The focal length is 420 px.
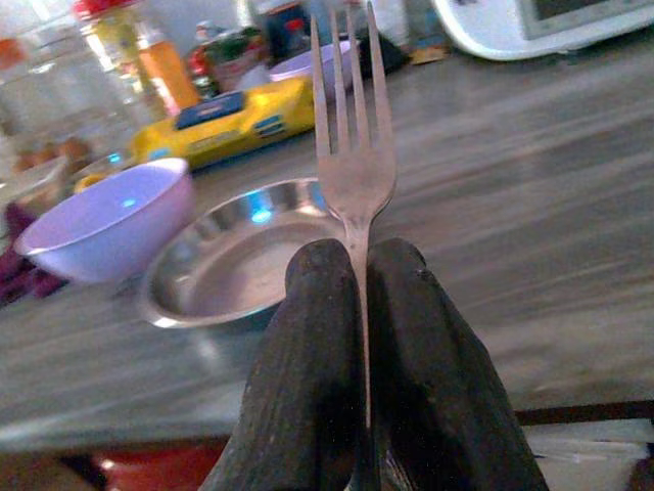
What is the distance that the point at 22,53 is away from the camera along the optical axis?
0.767 meters

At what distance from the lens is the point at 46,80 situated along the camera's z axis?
78.8cm

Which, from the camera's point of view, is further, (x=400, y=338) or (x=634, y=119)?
(x=634, y=119)

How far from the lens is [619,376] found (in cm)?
15.7

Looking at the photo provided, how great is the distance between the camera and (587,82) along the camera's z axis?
15.04 inches

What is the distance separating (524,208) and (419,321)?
0.722ft

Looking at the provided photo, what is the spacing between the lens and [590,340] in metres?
0.170

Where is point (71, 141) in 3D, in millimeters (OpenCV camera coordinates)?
(-473, -181, 765)

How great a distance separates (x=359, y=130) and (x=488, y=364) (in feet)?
0.255

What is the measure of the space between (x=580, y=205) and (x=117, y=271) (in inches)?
12.49

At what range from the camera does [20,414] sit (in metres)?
0.248

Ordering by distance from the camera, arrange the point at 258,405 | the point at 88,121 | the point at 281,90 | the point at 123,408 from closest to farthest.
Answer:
the point at 258,405, the point at 123,408, the point at 281,90, the point at 88,121

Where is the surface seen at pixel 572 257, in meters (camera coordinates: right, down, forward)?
(0.125, 0.009, 0.210)

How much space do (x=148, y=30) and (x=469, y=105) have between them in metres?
0.470

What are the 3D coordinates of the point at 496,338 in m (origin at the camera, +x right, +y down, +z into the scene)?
(0.076, 0.044, 0.185)

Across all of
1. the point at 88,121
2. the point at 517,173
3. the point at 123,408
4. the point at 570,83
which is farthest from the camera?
the point at 88,121

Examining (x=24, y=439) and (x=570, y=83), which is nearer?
(x=24, y=439)

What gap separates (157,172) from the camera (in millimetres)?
379

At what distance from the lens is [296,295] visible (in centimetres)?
7.2

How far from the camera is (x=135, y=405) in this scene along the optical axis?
0.223 m

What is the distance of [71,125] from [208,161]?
48.1 cm

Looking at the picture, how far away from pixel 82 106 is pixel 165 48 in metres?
0.314
